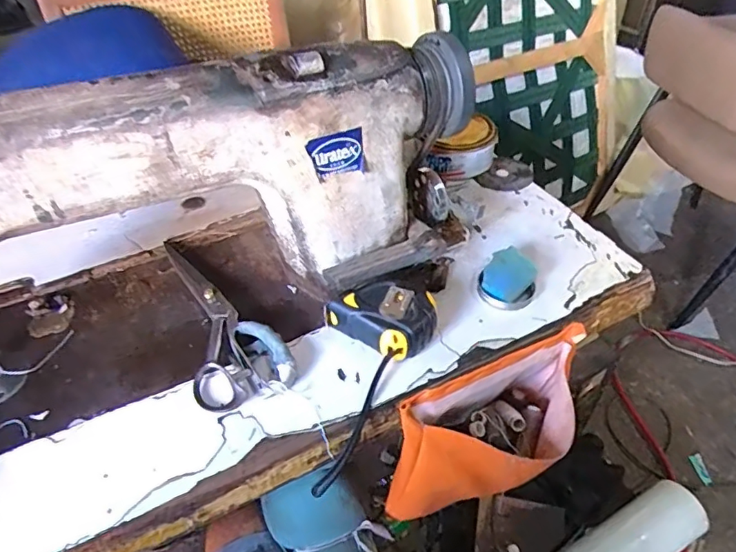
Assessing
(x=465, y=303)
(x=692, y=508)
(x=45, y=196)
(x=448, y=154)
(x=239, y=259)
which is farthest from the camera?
(x=692, y=508)

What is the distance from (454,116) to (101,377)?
1.268ft

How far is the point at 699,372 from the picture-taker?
136.6 centimetres

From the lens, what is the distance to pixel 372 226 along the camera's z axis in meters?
0.485

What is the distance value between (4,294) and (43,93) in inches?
10.88

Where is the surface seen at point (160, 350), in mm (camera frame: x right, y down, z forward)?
(-188, 67, 469)

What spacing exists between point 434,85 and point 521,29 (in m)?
1.233

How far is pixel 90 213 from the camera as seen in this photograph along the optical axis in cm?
36.8

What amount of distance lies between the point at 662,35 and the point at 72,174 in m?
1.412

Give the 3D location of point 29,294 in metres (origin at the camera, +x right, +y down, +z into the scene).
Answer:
(-0.337, 0.019, 0.514)

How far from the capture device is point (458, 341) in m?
0.472

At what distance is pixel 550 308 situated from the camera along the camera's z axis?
0.501m

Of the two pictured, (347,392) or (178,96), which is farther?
(347,392)

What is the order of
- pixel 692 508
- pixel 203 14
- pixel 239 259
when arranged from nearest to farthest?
pixel 239 259
pixel 692 508
pixel 203 14

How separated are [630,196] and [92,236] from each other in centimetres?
185.3

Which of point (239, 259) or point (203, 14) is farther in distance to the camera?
point (203, 14)

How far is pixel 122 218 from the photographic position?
0.599 m

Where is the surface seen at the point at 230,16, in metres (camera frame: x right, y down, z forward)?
(-0.320, -0.601, 1.198)

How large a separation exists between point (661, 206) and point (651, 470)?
108.4 cm

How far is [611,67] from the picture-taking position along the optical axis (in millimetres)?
1718

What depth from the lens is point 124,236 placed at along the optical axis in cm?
58.0

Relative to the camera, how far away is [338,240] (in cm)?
47.8

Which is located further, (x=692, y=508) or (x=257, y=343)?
(x=692, y=508)
